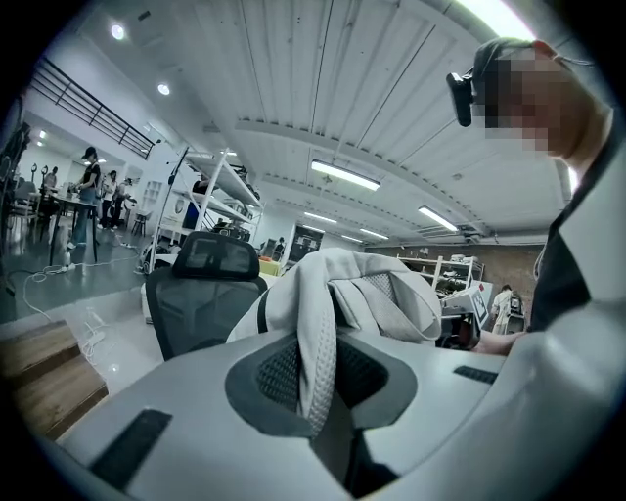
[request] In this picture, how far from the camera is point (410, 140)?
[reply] The depth is 154.1 centimetres.
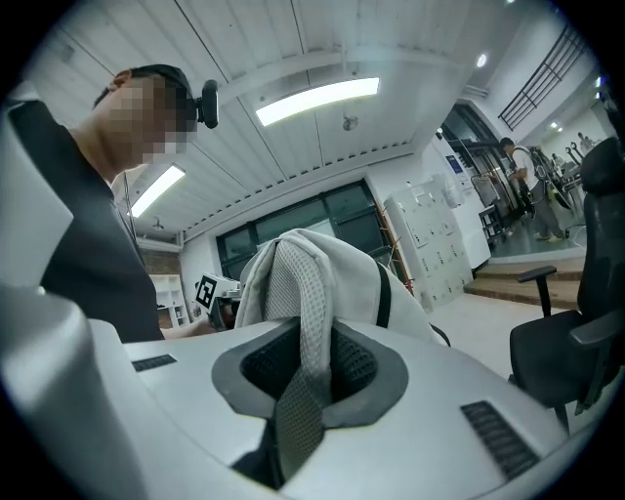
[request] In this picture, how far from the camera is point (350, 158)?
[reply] The depth is 277.8 centimetres.
